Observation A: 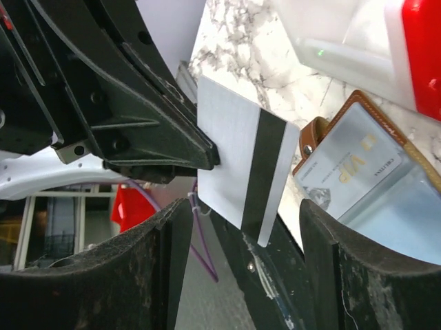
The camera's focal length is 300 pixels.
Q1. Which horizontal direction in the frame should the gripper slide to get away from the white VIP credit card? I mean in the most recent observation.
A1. left

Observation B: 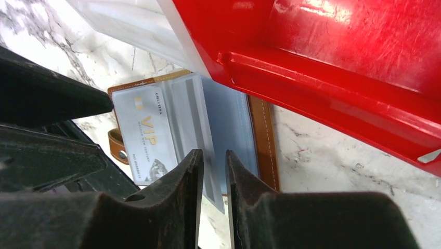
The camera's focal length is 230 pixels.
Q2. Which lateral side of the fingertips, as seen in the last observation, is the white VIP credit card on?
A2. left

